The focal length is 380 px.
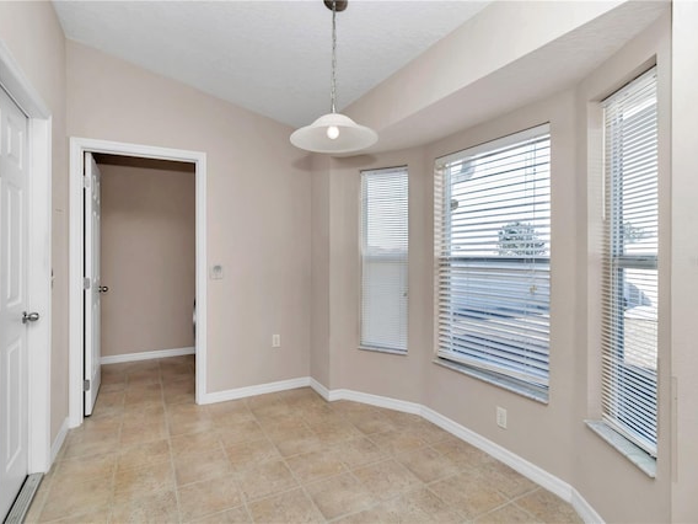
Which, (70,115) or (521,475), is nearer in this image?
(521,475)

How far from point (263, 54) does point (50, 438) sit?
2739mm

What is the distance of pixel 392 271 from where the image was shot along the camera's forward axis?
3224 mm

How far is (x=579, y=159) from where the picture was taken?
1.94 metres

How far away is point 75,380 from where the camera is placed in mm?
2744

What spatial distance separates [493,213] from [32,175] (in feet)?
9.05

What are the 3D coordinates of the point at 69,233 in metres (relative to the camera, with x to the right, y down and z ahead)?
(-2.03, -0.21, 2.73)

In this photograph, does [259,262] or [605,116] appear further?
[259,262]

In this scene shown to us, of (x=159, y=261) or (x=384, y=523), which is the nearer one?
(x=384, y=523)

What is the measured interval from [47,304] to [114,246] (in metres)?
2.52

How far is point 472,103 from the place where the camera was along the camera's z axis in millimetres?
2181

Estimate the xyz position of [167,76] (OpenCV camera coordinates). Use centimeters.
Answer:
(-146, -148, 303)

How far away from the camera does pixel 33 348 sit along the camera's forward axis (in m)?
2.13

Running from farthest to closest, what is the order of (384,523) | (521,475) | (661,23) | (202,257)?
(202,257)
(521,475)
(384,523)
(661,23)

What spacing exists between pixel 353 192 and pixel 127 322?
322 centimetres

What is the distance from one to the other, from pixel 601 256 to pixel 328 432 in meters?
2.05

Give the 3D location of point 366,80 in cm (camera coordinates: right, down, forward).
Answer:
(12, -128, 269)

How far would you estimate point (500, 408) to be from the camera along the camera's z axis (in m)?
2.39

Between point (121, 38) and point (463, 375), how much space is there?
10.9 ft

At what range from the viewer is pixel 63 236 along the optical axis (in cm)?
261

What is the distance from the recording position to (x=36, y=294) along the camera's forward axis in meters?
2.14

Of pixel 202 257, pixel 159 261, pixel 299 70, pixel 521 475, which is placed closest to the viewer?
pixel 521 475

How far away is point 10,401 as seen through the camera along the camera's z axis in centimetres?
187
